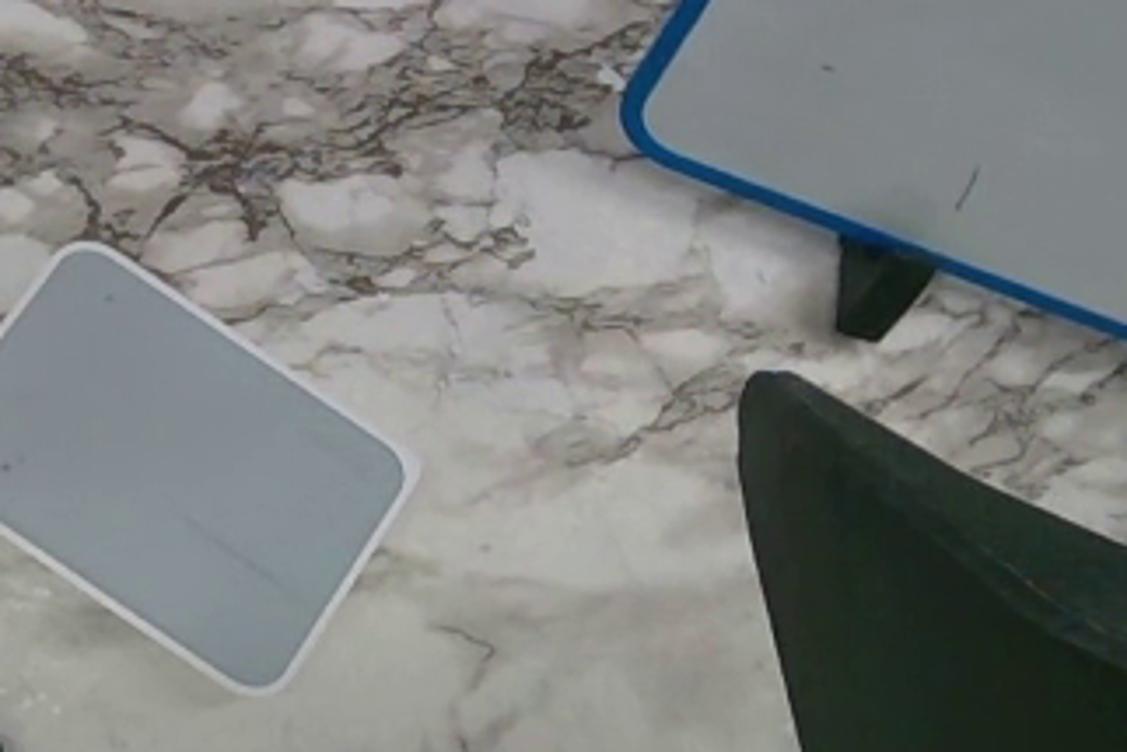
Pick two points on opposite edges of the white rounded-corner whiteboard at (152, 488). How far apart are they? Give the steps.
Physical size ≈ 6.8 cm
Opposite edges: (85, 587), (251, 344)
Apparent size = √((251 − 85)² + (587 − 344)²) = 294 px
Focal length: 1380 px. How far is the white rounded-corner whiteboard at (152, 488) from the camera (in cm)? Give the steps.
Depth = focal length × physical size ÷ apparent size = 1380 × 6.8 ÷ 294 = 31.9 cm
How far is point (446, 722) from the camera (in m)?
0.336
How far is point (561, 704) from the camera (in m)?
0.341
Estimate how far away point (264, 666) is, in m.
0.313
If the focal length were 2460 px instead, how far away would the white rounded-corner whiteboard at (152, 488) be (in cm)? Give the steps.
Depth = focal length × physical size ÷ apparent size = 2460 × 6.8 ÷ 294 = 56.9 cm
